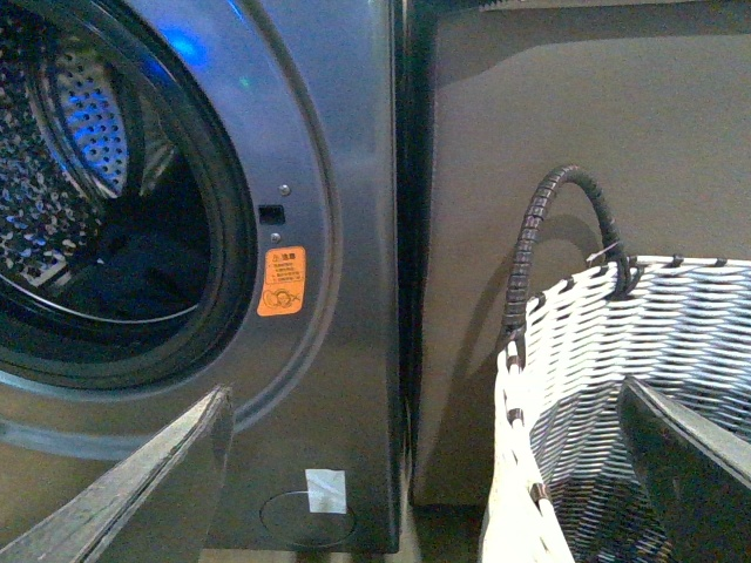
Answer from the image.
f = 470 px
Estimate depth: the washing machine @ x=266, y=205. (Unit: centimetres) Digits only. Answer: 32.6
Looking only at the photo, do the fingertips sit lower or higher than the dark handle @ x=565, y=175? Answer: lower
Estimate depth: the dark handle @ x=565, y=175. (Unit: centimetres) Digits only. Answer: 26.5
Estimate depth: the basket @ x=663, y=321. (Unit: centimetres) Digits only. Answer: 35.8
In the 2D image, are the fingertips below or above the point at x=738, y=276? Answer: below
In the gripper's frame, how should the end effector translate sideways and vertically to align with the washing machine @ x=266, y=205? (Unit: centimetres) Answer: left by 8.5, then down by 4.4
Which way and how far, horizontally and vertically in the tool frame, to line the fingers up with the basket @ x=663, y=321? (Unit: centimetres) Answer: right by 21.3, then down by 13.3
